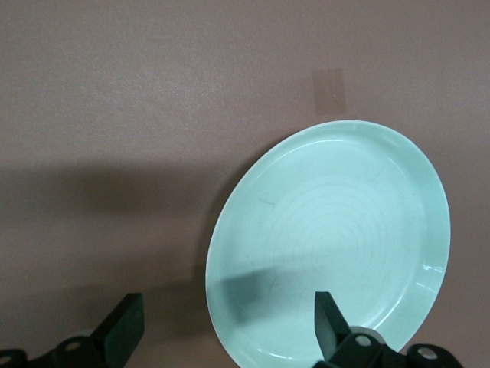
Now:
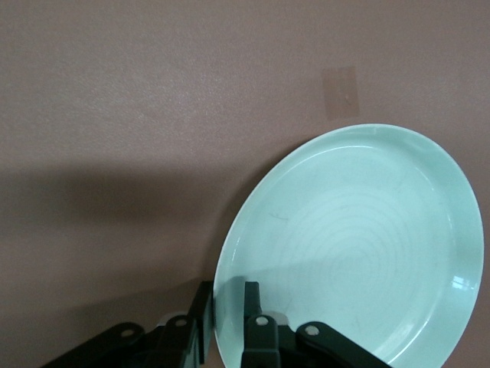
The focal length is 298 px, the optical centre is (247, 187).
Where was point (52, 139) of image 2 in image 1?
[72, 126]
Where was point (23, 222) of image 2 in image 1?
[46, 198]
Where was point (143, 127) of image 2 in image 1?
[153, 118]
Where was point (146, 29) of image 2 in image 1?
[157, 30]
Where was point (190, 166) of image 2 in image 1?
[193, 154]
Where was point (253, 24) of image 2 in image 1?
[252, 28]
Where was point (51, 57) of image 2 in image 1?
[74, 53]
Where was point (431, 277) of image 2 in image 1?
[405, 260]
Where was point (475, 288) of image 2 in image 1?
[441, 272]
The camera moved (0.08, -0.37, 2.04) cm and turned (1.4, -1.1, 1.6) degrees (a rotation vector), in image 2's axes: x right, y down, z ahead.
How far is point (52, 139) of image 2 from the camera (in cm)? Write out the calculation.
Same point in image 1: (72, 126)
Lens distortion: small
Corrected for the turn = (72, 126) rotated by (-1.4, 1.1, -1.6) degrees = (79, 139)
Shift in x = 79 - 52 = 27 px
Pixels from centre = 79 - 247 = -168 px
Depth = (focal length × move right - pixels from centre × move ahead) / shift = (298 × 0.08 - (-168) × 2.04) / 27 = (23.84 - (-342.72)) / 27 = 366.56 / 27 = 13.6 cm
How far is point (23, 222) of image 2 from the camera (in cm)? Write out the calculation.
Same point in image 1: (46, 198)
Lens distortion: small
Corrected for the turn = (46, 198) rotated by (-1.4, 1.1, -1.6) degrees = (54, 211)
Shift in x = 54 - 23 = 31 px
Pixels from centre = 54 - 247 = -193 px
Depth = (focal length × move right - pixels from centre × move ahead) / shift = (298 × 0.08 - (-193) × 2.04) / 31 = (23.84 - (-393.72)) / 31 = 417.56 / 31 = 13.5 cm
